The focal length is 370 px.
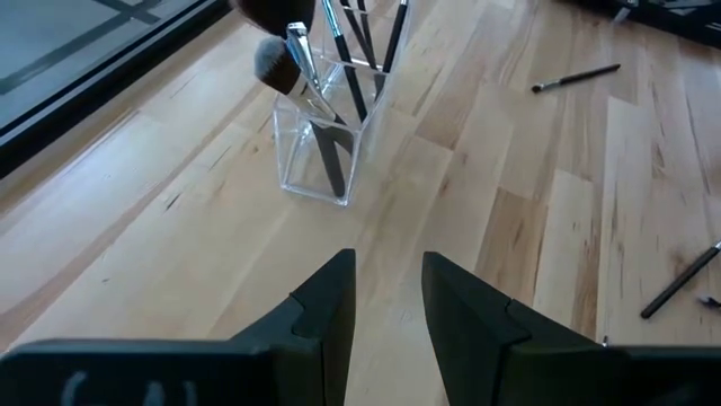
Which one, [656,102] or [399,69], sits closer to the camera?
[399,69]

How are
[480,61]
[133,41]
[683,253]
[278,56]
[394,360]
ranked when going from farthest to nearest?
[480,61]
[133,41]
[683,253]
[394,360]
[278,56]

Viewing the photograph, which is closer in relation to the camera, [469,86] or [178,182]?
[178,182]

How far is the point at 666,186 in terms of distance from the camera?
0.33m

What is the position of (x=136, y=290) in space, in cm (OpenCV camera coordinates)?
(-13.5, 5.0, 21.6)

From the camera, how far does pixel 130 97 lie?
11.87 inches

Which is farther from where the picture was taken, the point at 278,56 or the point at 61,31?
the point at 61,31

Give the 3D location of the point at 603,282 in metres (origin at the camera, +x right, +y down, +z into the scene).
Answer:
(0.174, 0.055, 0.263)

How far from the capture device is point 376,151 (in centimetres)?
30.6

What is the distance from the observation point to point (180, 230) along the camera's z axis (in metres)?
0.24

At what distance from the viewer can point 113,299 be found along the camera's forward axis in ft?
0.69

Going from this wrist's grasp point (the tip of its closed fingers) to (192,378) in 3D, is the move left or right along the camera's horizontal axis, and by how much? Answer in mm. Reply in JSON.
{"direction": "left", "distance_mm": 27}

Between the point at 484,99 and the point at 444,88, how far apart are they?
0.138ft

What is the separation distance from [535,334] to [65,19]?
2.14m

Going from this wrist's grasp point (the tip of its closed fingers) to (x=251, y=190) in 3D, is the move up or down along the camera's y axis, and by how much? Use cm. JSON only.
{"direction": "up", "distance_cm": 3.1}

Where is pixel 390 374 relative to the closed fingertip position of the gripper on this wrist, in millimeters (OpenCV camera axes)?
(6, 78, 100)

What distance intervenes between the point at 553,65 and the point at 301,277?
37.5cm

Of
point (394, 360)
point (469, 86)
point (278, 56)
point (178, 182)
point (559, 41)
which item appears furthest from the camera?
point (559, 41)

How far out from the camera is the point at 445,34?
42.1 cm

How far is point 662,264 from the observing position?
0.914 ft

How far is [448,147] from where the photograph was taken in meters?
0.32

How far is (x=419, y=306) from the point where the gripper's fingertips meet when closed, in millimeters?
136

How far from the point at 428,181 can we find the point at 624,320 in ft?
0.55

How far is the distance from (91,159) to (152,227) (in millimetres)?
78

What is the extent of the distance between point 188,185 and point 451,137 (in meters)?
0.22

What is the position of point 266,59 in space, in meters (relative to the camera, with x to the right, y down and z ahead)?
(-0.044, -0.066, 0.164)

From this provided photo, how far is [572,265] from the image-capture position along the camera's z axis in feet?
0.88
